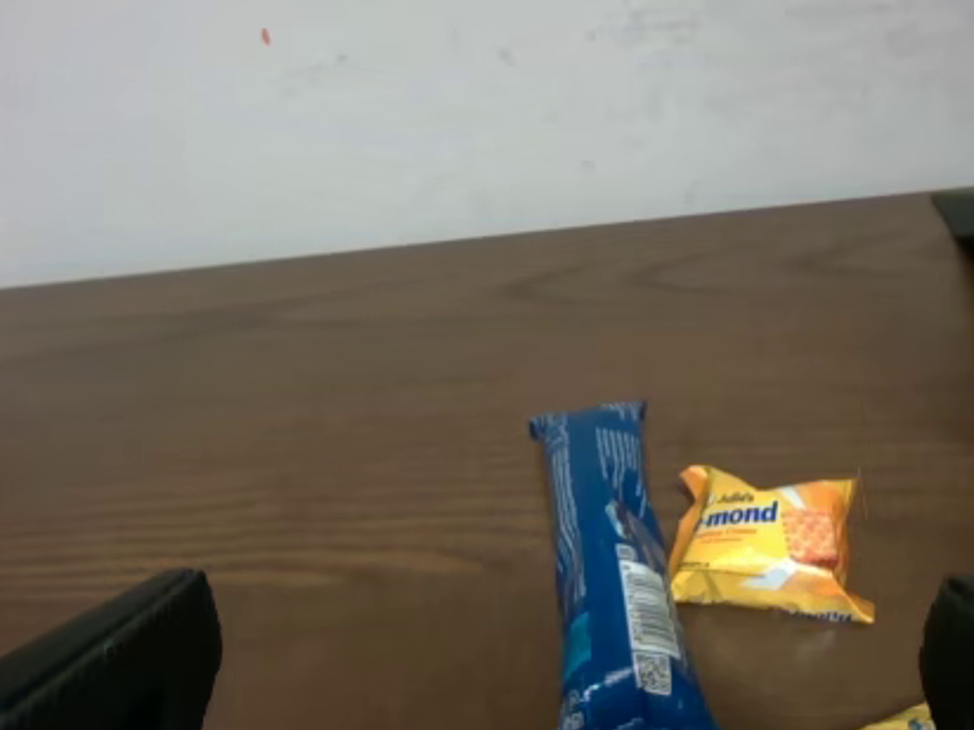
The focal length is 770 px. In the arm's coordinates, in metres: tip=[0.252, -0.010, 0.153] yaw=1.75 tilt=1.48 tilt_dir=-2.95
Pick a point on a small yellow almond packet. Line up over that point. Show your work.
Small yellow almond packet: pixel (760, 544)
Where the gripper would land: below the image
Error right in the image ≈ 0.059 m
Error up in the image ≈ 0.137 m
Image right, in the arm's axes = (cos(yaw), sin(yaw)) = (cos(1.75), sin(1.75)) = (-0.178, 0.984)
Image up, in the arm's axes = (-sin(yaw), cos(yaw)) = (-0.984, -0.178)
Move = error right × image right + error up × image up = 0.059 × (-0.178, 0.984) + 0.137 × (-0.984, -0.178) = (-0.145, 0.034) m
Goal = tip + move = (0.252, -0.010) + (-0.145, 0.034) = (0.107, 0.024) m
Distance to move = √((-0.145)² + 0.034²) = 0.149 m
Lined up to begin with (within 0.02 m)? 0.149 ≥ 0.02, so no
